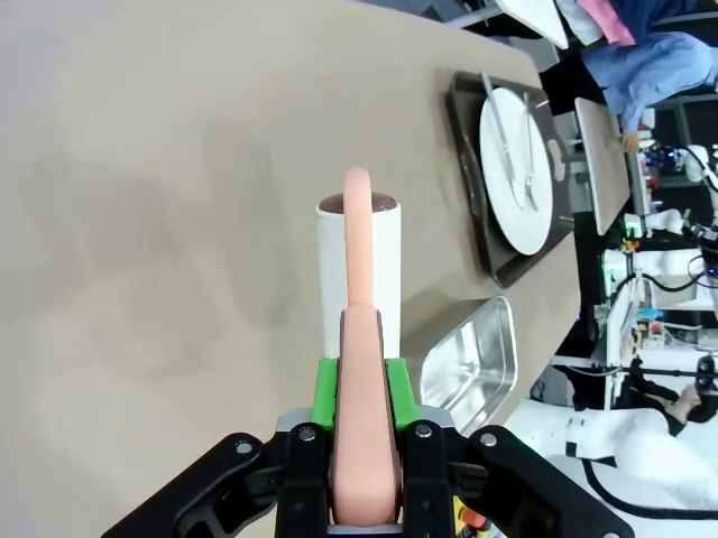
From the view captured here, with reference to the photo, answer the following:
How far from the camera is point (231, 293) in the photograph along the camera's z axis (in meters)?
0.273

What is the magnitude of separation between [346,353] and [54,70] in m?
0.247

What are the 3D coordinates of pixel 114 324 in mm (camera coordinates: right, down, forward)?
(-147, 30, 215)

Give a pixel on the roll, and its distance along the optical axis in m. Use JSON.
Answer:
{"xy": [385, 269], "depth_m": 0.188}

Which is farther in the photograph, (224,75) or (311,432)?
(224,75)

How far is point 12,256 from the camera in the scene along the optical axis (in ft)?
0.559

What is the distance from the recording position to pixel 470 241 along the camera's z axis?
49.4cm

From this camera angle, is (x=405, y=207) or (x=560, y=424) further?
(x=560, y=424)

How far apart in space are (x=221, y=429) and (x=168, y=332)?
7.9 cm

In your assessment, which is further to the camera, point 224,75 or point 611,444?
point 611,444

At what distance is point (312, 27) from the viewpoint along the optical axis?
1.068 ft

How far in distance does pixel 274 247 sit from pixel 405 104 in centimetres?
23.1

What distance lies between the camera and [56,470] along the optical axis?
0.582 ft

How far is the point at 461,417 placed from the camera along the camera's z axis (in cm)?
42.7

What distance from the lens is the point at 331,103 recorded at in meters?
0.340

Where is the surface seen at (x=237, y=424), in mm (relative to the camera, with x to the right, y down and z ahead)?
(-87, 107, 270)

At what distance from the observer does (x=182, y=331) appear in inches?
9.72

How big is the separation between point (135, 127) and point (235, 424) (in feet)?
0.705

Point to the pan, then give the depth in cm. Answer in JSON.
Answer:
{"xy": [471, 365], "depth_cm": 48.8}

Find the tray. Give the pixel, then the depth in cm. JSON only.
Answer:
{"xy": [465, 111], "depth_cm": 47.2}
